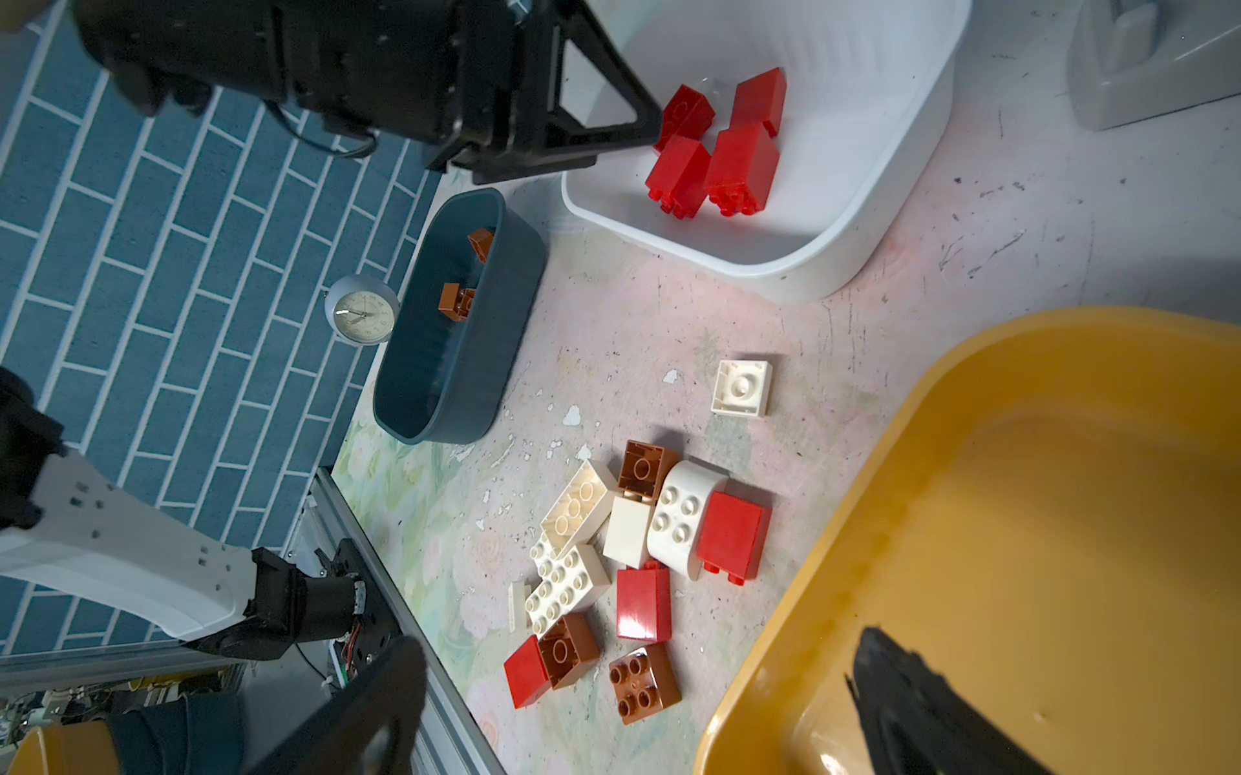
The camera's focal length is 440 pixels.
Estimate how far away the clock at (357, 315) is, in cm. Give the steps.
Physical size ≈ 8.9 cm
Opposite edges: (349, 340), (371, 276)
Apparent size = sqrt((371 - 349)^2 + (340 - 276)^2) = 68 px
Distance from the camera = focal length * physical size / apparent size = 440 * 8.9 / 68 = 57.6 cm
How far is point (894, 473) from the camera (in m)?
0.174
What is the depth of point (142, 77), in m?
0.148
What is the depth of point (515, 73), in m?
0.165
